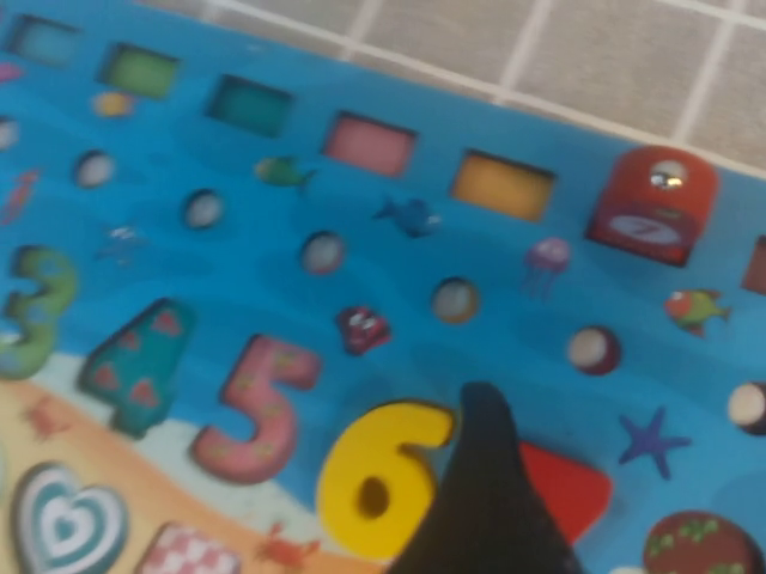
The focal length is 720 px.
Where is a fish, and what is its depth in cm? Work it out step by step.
Position in the image: (689, 307)
Edge pixels: (675, 324), (720, 293)
Span in pixels = √((720 − 675)² + (324 − 293)²) = 55 px
True span ≈ 1.3 cm
Distance = focal length × true span ÷ span in pixels = 720 × 1.3 ÷ 55 = 17.0 cm
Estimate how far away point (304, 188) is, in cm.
20.3
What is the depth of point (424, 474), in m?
0.18
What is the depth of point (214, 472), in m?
0.20
